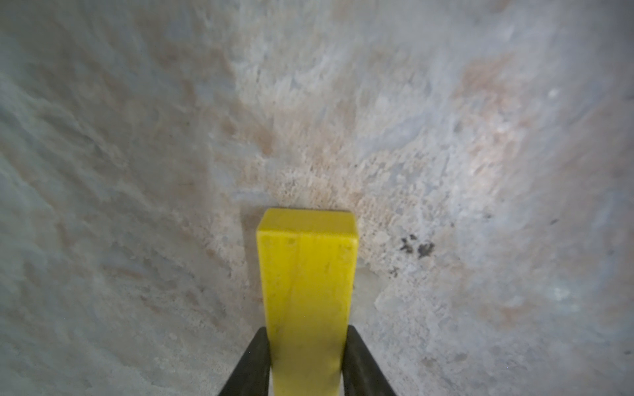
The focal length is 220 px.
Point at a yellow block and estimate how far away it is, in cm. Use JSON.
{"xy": [307, 241], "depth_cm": 6.4}
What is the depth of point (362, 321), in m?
0.090
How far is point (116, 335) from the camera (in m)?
0.112
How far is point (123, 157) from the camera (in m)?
0.070
